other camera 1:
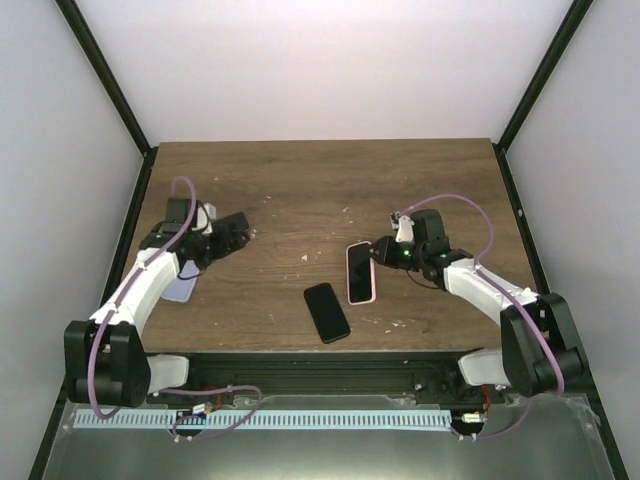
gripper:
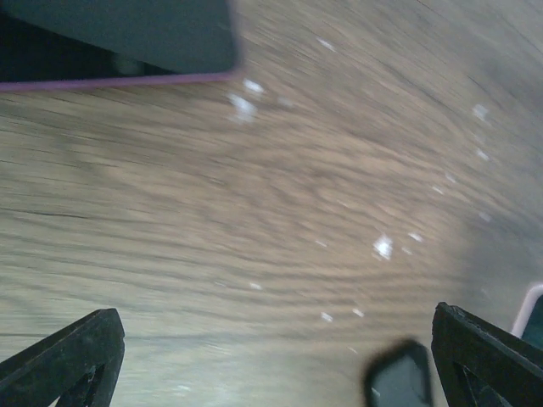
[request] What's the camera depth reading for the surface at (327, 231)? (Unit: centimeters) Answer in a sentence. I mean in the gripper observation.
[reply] The z-distance from the camera to the surface at (327, 231) is 25.0cm.
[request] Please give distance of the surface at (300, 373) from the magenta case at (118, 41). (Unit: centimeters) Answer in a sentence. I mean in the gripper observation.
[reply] distance from the surface at (300, 373) to the magenta case at (118, 41) is roughly 23.9cm
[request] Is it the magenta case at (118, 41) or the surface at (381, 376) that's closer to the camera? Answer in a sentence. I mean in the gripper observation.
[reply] Between the magenta case at (118, 41) and the surface at (381, 376), the one closer to the camera is the magenta case at (118, 41).
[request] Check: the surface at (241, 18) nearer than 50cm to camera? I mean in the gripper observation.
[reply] yes
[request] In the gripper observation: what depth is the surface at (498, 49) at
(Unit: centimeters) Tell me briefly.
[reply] Measured from the camera, the surface at (498, 49) is 36.5cm away.
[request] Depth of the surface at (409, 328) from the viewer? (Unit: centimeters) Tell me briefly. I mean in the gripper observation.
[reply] The camera depth at the surface at (409, 328) is 30.2cm.
